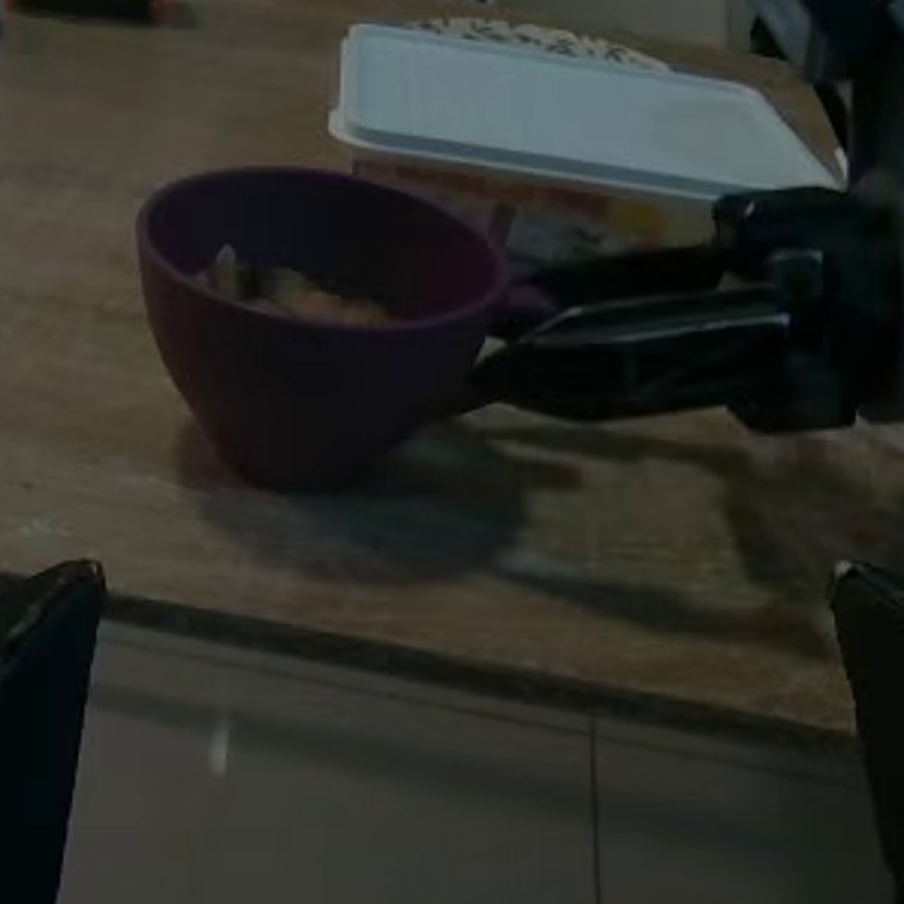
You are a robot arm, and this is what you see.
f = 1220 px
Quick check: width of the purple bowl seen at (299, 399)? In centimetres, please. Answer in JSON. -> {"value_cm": 8.2}
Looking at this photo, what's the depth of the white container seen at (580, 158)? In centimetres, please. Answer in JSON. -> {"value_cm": 43.5}
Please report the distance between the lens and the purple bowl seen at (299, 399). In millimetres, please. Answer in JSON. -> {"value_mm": 292}
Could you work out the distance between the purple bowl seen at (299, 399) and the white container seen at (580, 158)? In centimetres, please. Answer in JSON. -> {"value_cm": 19.4}
